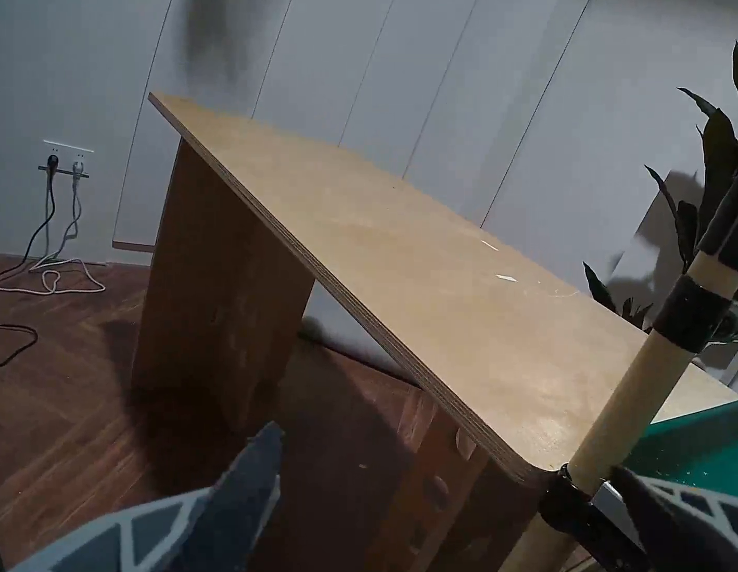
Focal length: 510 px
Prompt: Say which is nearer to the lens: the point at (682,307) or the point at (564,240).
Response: the point at (682,307)

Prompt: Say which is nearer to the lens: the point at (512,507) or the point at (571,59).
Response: the point at (512,507)

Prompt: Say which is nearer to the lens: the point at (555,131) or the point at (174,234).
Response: the point at (174,234)

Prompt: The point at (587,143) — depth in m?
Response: 2.00 m

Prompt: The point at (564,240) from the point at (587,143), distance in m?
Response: 0.41 m

